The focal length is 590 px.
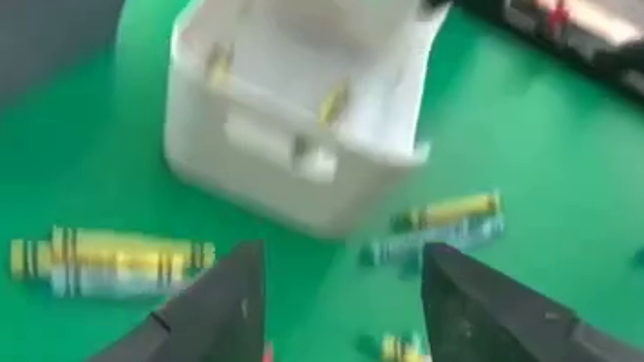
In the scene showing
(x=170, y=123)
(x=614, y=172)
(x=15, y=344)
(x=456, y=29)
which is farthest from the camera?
(x=456, y=29)

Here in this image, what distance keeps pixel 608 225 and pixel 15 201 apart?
39.4 cm

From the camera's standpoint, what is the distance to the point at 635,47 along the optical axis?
55.3 cm

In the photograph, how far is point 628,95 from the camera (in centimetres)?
57.0

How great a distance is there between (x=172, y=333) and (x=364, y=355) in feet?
0.80

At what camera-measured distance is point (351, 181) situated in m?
0.29

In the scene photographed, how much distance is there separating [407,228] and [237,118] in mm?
138

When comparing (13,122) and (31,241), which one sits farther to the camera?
(13,122)

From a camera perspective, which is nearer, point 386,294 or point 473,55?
point 386,294

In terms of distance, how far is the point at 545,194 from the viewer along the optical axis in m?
0.43

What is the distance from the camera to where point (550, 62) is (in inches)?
22.28

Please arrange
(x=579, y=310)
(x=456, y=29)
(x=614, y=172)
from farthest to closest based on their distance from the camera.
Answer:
(x=456, y=29)
(x=614, y=172)
(x=579, y=310)

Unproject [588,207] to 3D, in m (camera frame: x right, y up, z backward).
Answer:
(0.197, -0.019, -0.444)

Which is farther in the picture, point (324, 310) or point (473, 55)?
point (473, 55)

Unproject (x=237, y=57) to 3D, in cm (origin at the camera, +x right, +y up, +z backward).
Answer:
(-5.9, 8.6, -40.3)

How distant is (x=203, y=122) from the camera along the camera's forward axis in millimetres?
286

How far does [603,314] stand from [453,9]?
0.31 meters

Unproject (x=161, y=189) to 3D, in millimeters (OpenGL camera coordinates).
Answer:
(-88, -4, -317)

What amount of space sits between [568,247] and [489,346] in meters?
0.36

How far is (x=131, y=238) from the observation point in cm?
29.2

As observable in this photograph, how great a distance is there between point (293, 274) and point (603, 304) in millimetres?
209

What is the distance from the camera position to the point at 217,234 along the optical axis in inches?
12.27

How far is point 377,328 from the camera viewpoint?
1.023 ft
